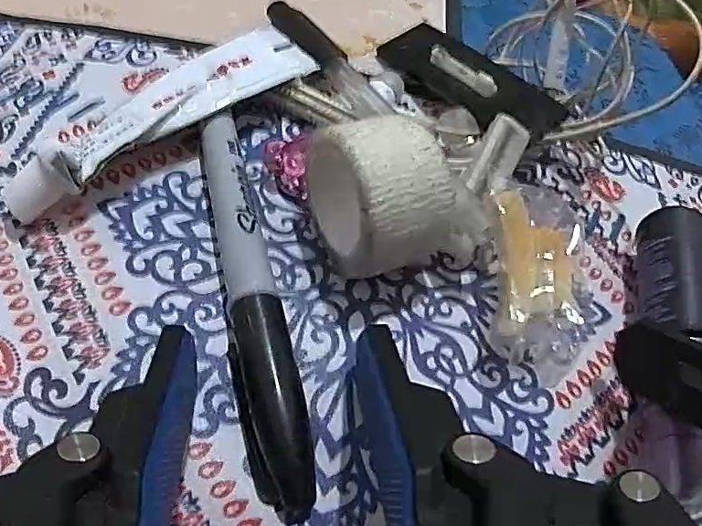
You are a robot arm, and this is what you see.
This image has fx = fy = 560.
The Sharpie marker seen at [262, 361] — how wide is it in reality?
A gripper closing on the Sharpie marker seen at [262, 361] needs an opening of about 0.5 inches.
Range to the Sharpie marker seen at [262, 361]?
From the lens, the Sharpie marker seen at [262, 361] is about 4.7 inches away.
